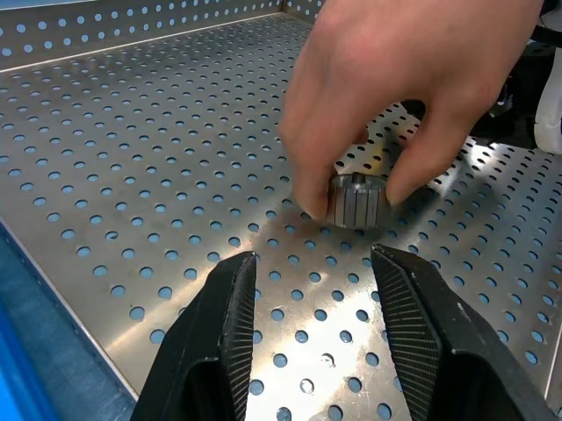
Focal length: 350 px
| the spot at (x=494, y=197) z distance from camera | 255 mm |
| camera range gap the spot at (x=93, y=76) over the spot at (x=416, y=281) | 203 mm |
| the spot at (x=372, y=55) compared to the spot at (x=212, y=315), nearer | the spot at (x=212, y=315) |
